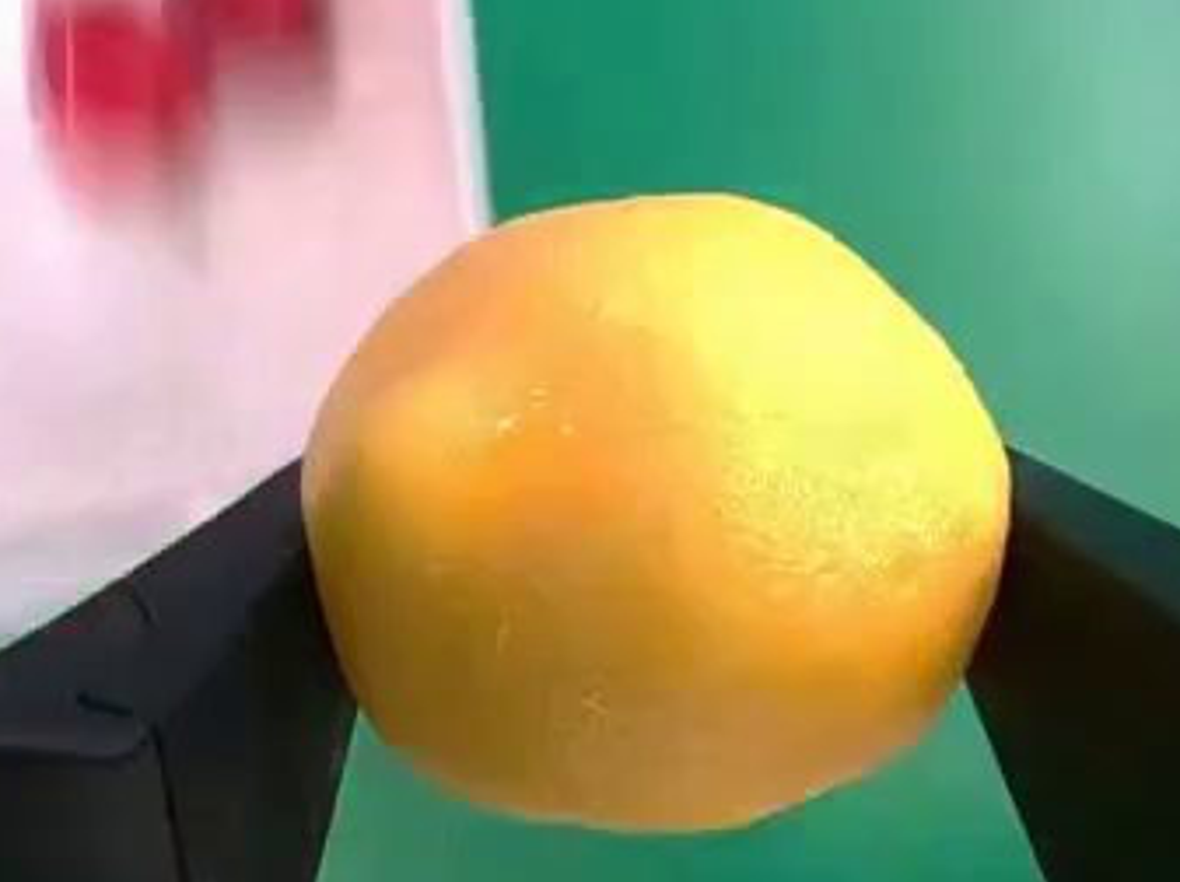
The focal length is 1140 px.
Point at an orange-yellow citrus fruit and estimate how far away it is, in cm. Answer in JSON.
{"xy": [656, 481], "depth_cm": 7.8}
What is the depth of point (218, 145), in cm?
20.9
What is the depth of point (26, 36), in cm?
19.6
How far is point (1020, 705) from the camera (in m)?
0.090
